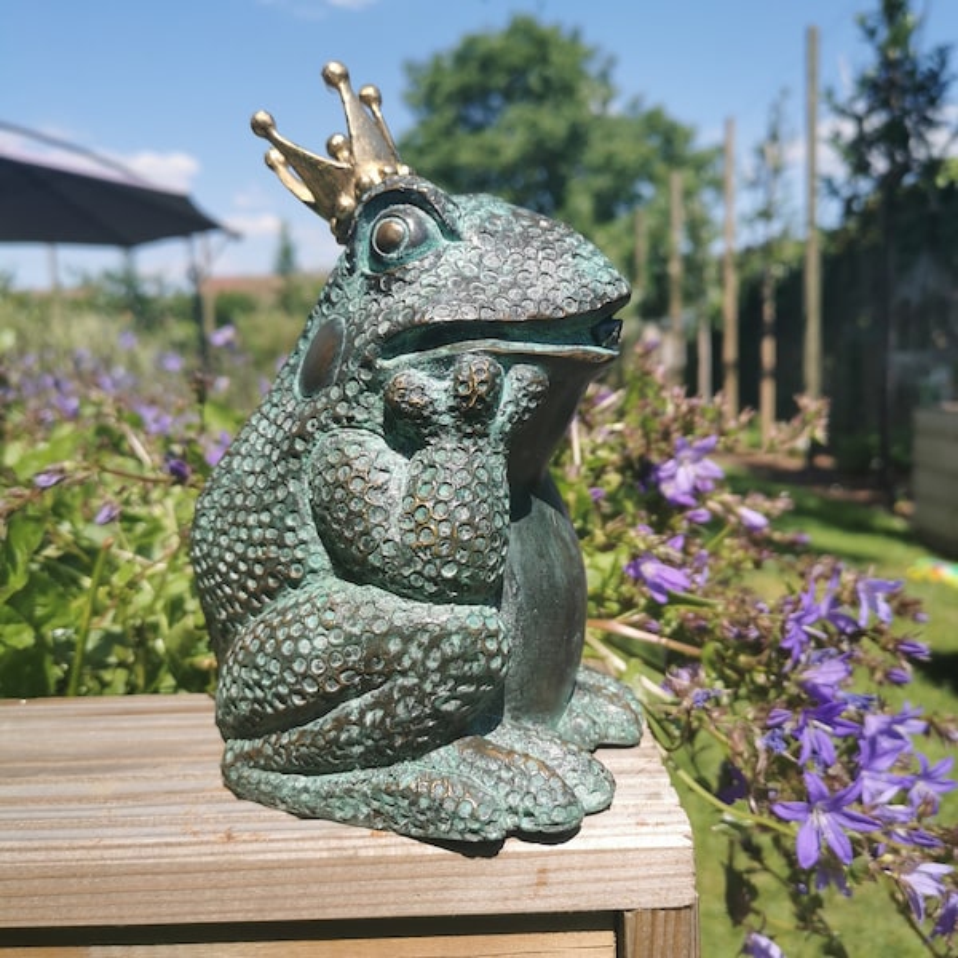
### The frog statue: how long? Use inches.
~7.9 in.

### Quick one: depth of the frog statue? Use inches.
~14.7 in.

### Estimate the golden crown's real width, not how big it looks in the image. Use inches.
~1.8 in.

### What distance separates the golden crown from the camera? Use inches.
~16.1 in.

